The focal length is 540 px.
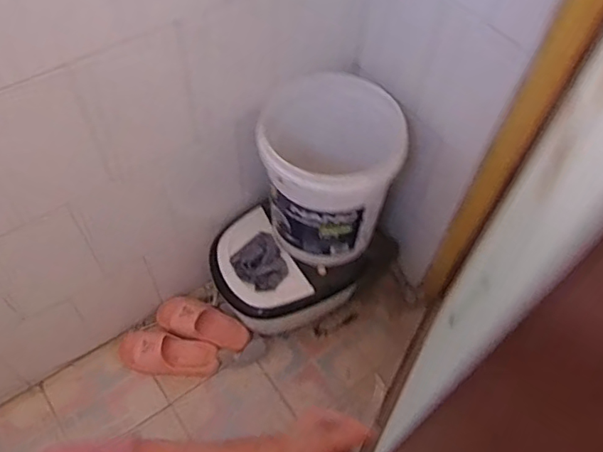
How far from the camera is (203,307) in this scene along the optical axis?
5.348 ft

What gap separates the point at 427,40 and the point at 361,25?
16.4cm

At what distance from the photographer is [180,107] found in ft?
3.667

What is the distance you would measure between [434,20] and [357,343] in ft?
3.208

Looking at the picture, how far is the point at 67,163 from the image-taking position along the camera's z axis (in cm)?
103.6

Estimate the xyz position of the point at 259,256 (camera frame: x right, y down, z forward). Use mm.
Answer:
(-113, 82, 1426)

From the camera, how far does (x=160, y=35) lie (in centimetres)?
93.5

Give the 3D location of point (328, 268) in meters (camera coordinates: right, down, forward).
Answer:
(0.071, 0.113, 1.427)

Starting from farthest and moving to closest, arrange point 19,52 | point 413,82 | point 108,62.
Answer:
point 413,82 > point 108,62 > point 19,52

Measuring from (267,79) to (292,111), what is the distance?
11.9 cm

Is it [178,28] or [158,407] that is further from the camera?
[158,407]

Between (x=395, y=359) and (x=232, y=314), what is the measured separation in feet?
1.737

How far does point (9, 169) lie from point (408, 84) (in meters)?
0.865

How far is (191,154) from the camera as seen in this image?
1257 mm

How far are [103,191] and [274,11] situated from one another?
0.527m

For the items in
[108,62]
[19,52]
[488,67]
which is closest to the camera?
[19,52]

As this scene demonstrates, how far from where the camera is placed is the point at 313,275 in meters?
1.420

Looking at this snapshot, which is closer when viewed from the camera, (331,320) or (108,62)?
(108,62)

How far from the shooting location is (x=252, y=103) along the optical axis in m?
1.228

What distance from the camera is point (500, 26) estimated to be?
1.027 metres

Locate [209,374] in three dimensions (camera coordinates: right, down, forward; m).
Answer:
(-0.269, 0.433, 1.564)

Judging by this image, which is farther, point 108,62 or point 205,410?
point 205,410

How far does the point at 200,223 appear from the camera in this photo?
1511 millimetres
